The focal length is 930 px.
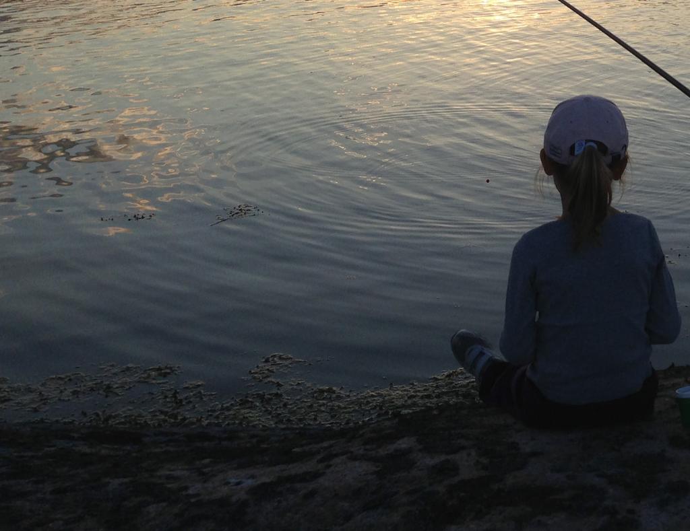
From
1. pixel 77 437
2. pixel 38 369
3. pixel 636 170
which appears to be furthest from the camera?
pixel 636 170

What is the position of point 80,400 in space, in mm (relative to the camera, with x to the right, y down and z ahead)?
(-1359, 693, 4785)

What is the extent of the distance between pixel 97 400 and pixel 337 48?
34.3ft

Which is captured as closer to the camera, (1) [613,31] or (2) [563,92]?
(2) [563,92]

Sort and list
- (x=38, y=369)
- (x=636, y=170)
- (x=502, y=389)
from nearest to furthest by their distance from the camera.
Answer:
1. (x=502, y=389)
2. (x=38, y=369)
3. (x=636, y=170)

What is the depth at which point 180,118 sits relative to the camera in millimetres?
10523

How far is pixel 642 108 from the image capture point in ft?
33.0

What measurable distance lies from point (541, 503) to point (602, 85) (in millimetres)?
9270

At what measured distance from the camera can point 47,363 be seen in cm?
523

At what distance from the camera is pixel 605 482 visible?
2756 mm

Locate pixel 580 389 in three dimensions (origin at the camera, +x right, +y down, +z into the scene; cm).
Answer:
(76, 40, 300)

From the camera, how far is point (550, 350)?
2.98 metres

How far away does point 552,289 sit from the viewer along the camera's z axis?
2.89 meters

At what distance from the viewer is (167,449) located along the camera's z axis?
4023mm

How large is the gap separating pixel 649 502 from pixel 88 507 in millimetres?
1850

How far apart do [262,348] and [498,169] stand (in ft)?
12.8

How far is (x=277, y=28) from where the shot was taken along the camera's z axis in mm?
16469

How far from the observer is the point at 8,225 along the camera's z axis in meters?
7.58

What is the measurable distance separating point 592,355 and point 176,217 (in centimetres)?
512

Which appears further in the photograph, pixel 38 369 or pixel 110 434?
pixel 38 369

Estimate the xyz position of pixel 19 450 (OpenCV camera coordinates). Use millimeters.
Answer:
(-1397, 796, 4000)

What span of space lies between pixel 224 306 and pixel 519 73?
24.7 feet
